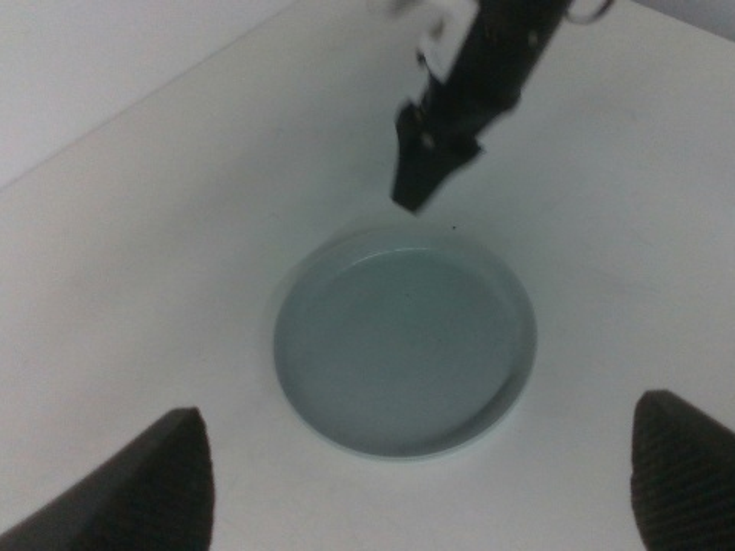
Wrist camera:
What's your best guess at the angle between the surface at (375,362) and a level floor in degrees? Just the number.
3
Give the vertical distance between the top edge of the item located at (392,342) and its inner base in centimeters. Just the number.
1.2
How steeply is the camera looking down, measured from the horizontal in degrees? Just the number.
51
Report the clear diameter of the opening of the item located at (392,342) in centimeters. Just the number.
18.1
